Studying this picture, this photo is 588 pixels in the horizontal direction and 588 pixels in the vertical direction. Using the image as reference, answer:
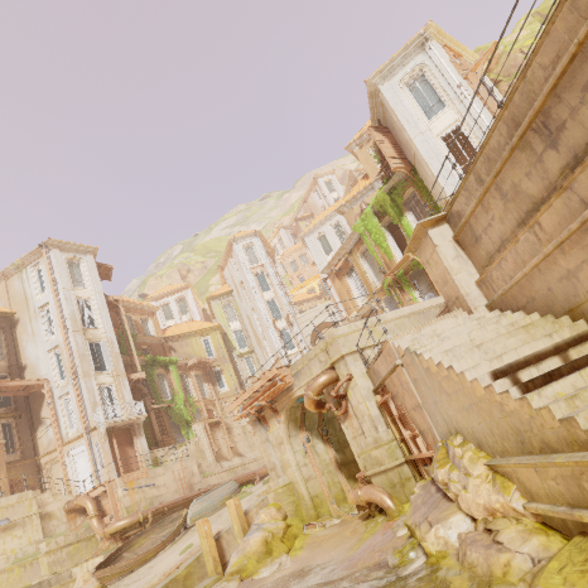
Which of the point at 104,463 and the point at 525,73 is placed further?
the point at 104,463

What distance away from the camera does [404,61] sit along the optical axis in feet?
73.1

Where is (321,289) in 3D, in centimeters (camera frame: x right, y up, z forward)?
(460, 47, 6798)

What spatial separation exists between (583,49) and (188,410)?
3790cm

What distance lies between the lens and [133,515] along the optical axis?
20.0 m

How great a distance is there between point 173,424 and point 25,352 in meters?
13.1

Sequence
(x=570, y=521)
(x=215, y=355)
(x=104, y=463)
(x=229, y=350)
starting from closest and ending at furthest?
(x=570, y=521)
(x=104, y=463)
(x=215, y=355)
(x=229, y=350)

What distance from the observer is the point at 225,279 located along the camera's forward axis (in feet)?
186

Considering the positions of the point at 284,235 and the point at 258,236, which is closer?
the point at 258,236

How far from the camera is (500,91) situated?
2477 centimetres

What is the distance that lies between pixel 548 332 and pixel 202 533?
13482 mm

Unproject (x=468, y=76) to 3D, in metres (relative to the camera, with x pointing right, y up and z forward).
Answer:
(8.55, 10.51, 20.52)

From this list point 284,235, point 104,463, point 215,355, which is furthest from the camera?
point 284,235

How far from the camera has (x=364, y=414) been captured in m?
13.4

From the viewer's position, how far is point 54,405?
97.9 feet

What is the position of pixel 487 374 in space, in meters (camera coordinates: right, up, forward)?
(3.36, -1.41, 6.79)

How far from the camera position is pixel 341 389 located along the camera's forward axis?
14526mm

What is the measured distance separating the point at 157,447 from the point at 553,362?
105ft

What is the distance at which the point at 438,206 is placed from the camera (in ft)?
73.3

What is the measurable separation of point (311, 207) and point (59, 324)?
53.1m

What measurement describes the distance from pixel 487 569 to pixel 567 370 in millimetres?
3360

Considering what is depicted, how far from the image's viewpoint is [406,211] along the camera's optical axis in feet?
82.2
